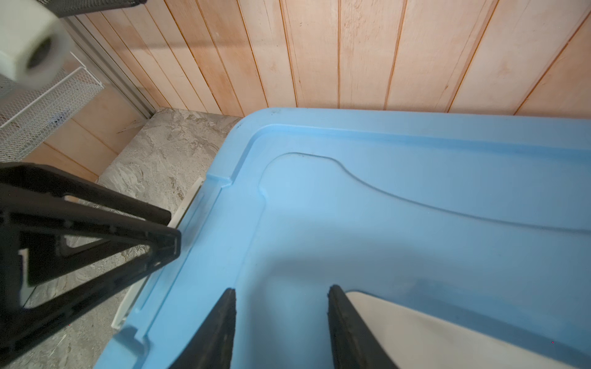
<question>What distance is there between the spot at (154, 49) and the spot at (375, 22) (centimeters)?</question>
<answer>About 42.3 centimeters, straight-line.</answer>
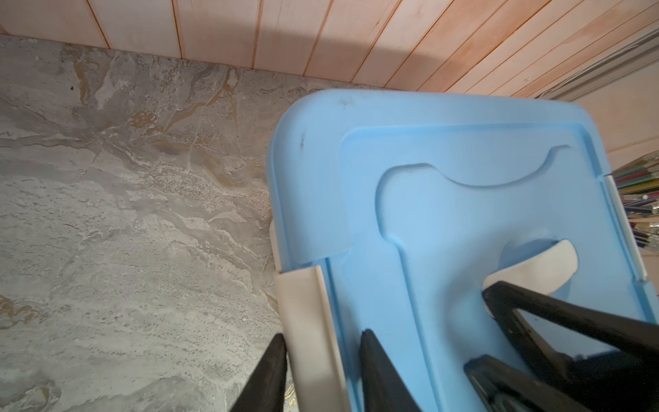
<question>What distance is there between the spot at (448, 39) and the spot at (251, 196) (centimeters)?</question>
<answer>About 33.3 centimeters, straight-line.</answer>
